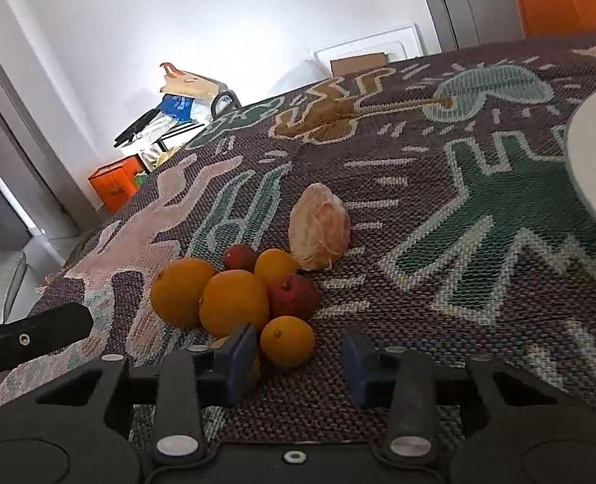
Q: How far away from the viewer does the spot at (x=76, y=276) sit?
A: 1.1 ft
Q: How far away from the viewer does the spot at (x=199, y=4) sit?
A: 5.2 ft
Q: How far away from the viewer does the spot at (x=551, y=318) sit?
A: 0.4 ft
Q: How far away from the viewer does the spot at (x=127, y=132) sit?
A: 6.2 ft
Q: How far away from the viewer does the spot at (x=29, y=177) sit?
A: 7.9 ft
Q: How far away from the viewer does the spot at (x=104, y=175) sit?
A: 7.6 ft
Q: The spot at (x=420, y=82) is how far from the camera?
A: 1.2 ft
